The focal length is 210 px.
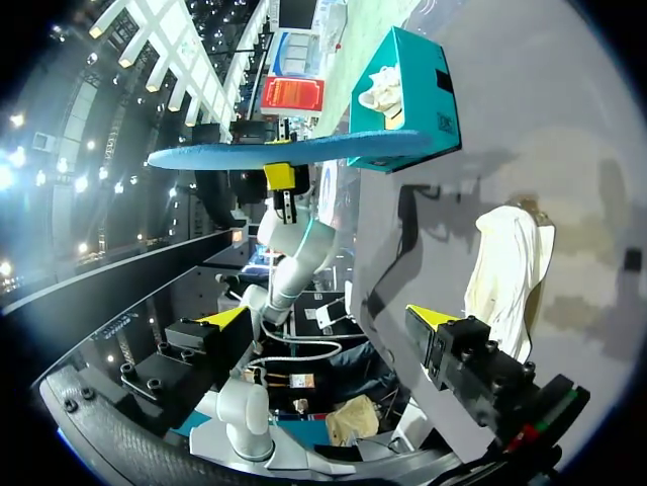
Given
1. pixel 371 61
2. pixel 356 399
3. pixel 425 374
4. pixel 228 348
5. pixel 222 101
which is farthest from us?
pixel 222 101

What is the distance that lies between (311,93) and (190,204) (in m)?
5.816

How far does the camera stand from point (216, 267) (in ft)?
22.399

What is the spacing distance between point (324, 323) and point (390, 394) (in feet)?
3.641

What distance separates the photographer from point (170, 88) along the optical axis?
12.768 ft

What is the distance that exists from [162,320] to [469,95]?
8.226m

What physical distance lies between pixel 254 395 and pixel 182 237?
7890mm

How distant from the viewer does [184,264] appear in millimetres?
6279

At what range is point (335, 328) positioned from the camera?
6.962 ft

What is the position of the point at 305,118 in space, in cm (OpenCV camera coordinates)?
(-78.9, -406.1, 687.1)

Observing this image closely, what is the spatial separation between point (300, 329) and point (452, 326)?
2279 mm

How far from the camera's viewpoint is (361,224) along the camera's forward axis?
948 mm

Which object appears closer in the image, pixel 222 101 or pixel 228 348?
pixel 228 348

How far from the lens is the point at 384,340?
62.3 cm

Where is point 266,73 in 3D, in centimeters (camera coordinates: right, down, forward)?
(-236.1, -611.5, 631.7)

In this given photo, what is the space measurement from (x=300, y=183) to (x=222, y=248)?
333.26 inches

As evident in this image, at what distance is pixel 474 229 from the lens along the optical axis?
0.323 metres

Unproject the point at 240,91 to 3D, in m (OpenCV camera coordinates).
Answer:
(-3.427, -5.508, 6.535)

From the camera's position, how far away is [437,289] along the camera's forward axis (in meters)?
0.417

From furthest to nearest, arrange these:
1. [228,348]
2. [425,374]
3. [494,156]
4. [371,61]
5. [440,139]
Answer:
1. [371,61]
2. [425,374]
3. [440,139]
4. [494,156]
5. [228,348]

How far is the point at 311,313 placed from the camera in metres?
2.408

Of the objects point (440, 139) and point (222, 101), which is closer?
point (440, 139)

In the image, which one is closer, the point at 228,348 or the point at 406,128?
the point at 228,348
